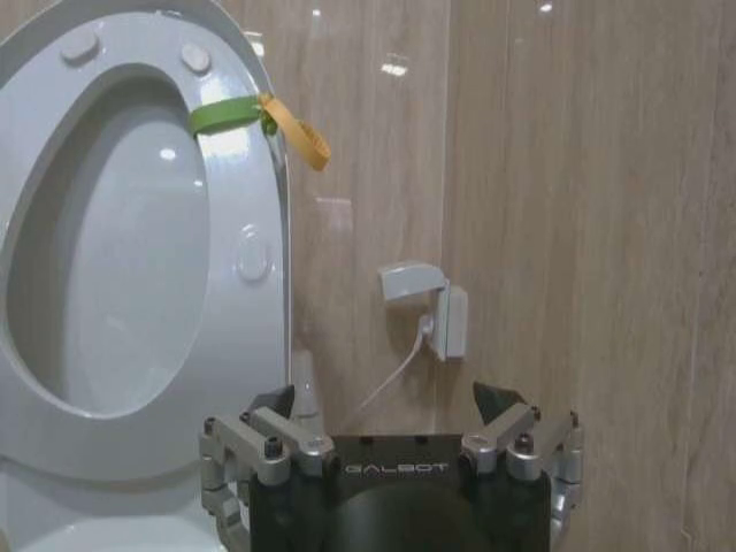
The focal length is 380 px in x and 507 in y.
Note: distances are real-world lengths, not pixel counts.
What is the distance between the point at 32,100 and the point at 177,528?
15.37 inches

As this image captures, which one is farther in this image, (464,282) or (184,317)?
(464,282)

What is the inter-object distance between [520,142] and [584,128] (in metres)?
0.124

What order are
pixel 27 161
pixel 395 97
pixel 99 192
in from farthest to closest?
pixel 395 97 > pixel 99 192 > pixel 27 161

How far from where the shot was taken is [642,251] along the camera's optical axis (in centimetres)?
30.2

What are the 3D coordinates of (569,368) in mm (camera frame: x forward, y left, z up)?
(385, -204, -68)

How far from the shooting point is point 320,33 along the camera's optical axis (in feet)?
2.468

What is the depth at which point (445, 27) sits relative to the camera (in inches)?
31.10

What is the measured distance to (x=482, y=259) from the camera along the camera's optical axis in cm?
59.9

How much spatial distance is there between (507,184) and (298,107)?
0.442m

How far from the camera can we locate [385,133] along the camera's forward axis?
0.784 meters

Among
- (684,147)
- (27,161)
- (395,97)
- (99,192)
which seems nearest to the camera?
(684,147)

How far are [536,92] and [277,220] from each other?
0.340m

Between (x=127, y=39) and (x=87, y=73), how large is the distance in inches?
2.11

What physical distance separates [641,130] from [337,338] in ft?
1.921

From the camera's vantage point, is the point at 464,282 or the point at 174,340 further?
the point at 464,282

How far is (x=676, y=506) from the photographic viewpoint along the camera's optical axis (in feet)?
0.879

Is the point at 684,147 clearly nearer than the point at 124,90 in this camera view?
Yes

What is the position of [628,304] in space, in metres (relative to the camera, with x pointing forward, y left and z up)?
(0.315, -0.218, -0.014)

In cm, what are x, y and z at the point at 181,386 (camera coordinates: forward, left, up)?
(37.3, 19.5, -8.0)

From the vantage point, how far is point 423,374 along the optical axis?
31.06 inches

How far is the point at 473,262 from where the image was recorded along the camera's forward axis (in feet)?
2.081

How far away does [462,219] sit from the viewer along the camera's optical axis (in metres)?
0.688
